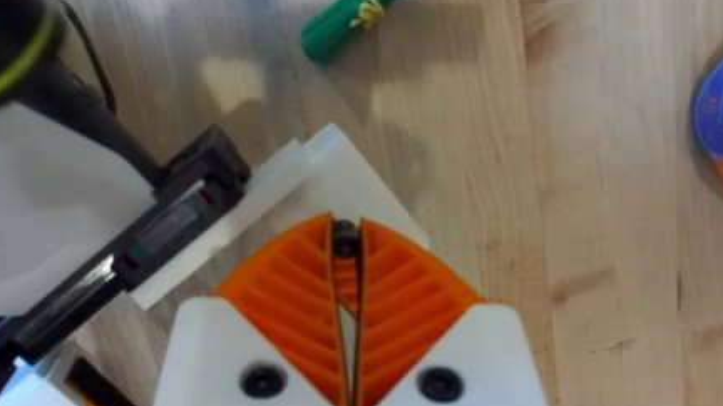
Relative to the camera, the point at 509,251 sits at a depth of 42cm.
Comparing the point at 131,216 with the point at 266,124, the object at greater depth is the point at 266,124.
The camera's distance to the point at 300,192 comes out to 21cm.
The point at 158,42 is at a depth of 36cm.
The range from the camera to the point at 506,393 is 12cm.
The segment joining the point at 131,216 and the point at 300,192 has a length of 6cm.
